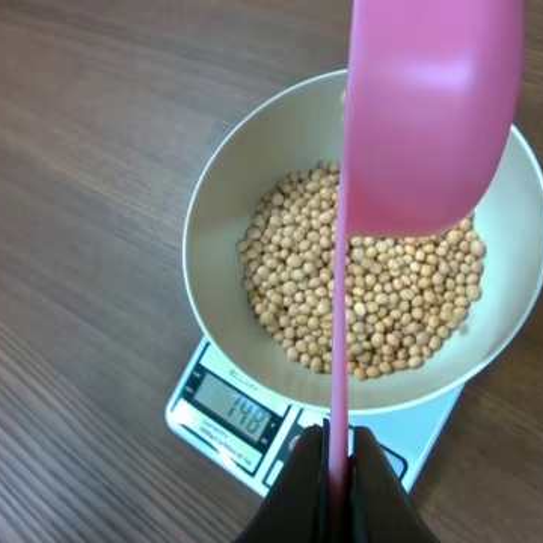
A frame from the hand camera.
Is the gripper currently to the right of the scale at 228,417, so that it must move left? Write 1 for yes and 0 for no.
1

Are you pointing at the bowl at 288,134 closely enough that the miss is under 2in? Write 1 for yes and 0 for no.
1

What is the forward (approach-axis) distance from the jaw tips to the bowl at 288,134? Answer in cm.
Approximately 20.4cm.

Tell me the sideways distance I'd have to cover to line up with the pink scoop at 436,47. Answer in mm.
Around 17mm right.

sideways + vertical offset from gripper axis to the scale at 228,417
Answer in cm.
You'd move 6.7cm left and 13.1cm down.

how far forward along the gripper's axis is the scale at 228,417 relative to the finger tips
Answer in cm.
15.9cm forward.

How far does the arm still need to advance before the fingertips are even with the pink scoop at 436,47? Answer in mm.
Around 23mm forward.

